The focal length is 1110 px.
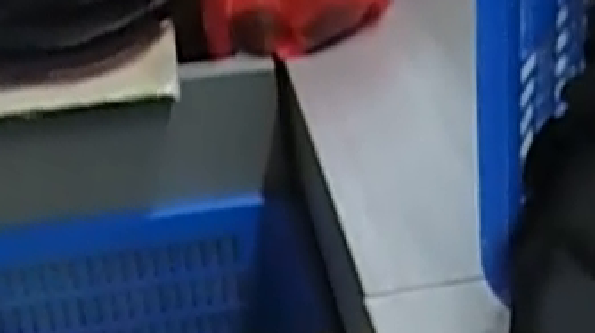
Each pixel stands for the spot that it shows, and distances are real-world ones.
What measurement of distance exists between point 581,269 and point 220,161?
1.654 ft

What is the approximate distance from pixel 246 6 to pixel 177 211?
8.36 inches

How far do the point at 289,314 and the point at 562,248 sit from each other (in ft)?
1.703

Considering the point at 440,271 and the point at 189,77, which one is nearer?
the point at 440,271

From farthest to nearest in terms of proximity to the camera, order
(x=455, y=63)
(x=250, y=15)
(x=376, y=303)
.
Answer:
(x=250, y=15) → (x=455, y=63) → (x=376, y=303)

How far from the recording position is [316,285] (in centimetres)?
103.0

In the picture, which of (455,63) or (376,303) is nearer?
(376,303)

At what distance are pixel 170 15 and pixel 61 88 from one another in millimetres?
129

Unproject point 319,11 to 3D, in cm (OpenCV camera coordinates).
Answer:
(2.2, -15.0, 107.5)

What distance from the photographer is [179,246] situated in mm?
1081

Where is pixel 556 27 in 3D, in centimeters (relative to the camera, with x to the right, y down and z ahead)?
(16.5, -8.9, 70.5)

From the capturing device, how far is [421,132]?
95.0 centimetres

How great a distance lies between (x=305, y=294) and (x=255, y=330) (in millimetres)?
98

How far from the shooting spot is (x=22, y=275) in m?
1.079

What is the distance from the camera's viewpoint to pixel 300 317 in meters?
1.069

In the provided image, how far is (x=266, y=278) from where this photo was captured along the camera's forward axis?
1085 mm

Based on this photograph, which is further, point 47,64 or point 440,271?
point 47,64

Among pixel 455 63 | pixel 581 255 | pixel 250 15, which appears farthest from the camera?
pixel 250 15

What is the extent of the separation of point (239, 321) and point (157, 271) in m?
0.098

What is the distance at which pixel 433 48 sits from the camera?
1.033 m

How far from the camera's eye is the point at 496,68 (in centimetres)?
66.5

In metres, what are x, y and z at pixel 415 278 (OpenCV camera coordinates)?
(0.079, 0.075, 0.746)

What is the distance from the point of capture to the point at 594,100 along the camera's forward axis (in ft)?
2.043
